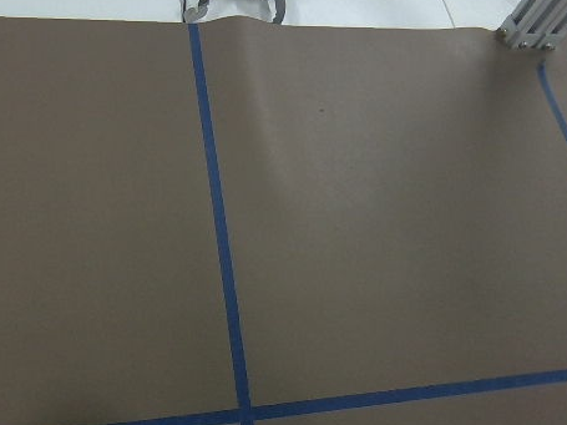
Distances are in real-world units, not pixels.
The estimated distance from the spot at pixel (274, 266) to the spot at pixel (26, 374) is 21 cm.
The spot at pixel (314, 293) and the spot at pixel (6, 239) sit about 25 cm from each other.
The spot at pixel (24, 241) appears at a camera distance of 45 cm.
A string stretched from the spot at pixel (24, 241) to the spot at pixel (0, 389) would measure 12 cm.
The z-distance from the camera to the spot at pixel (274, 266) is 49 cm.
As for the spot at pixel (314, 293) and the spot at pixel (26, 374), the farther away is the spot at pixel (314, 293).
